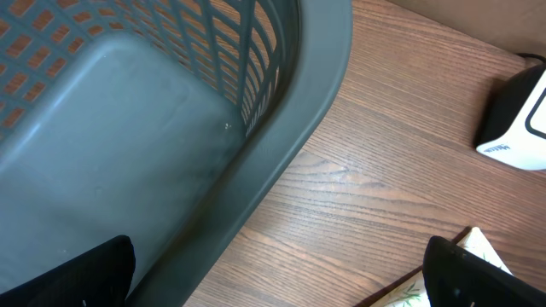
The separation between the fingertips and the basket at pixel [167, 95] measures 31.6 centimeters.
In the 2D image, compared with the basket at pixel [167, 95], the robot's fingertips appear lower.
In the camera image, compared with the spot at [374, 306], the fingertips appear higher.
